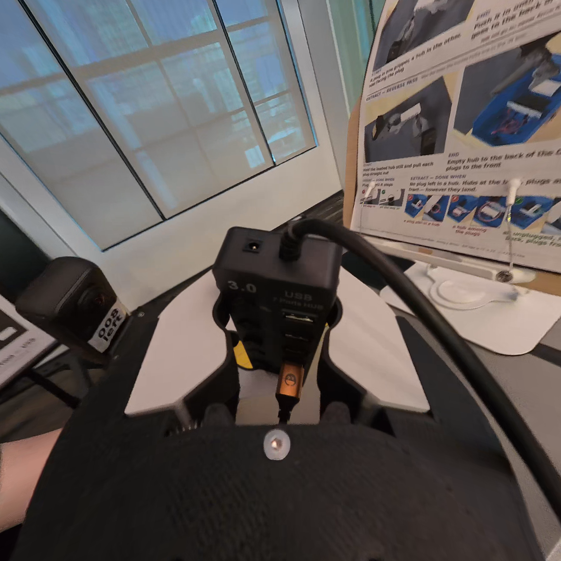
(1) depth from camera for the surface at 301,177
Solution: The surface at 301,177 sits about 3.233 meters away.
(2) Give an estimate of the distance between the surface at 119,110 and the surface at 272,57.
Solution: approx 1.780 meters
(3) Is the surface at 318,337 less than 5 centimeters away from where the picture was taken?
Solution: no
